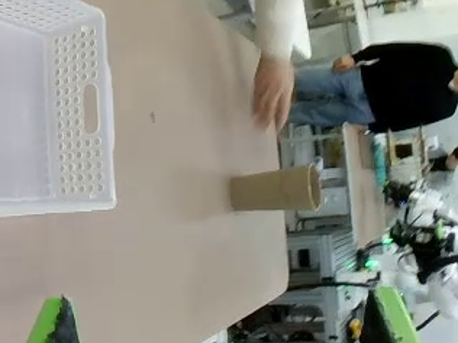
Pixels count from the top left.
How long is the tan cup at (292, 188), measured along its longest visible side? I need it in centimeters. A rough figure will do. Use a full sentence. A ruler laid along the tan cup at (292, 188) would read about 16 cm.
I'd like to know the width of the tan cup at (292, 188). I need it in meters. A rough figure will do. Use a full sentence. Side to side, the width of the tan cup at (292, 188) is about 0.07 m.
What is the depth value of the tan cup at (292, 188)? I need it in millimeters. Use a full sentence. In this image, the depth of the tan cup at (292, 188) is roughly 934 mm.
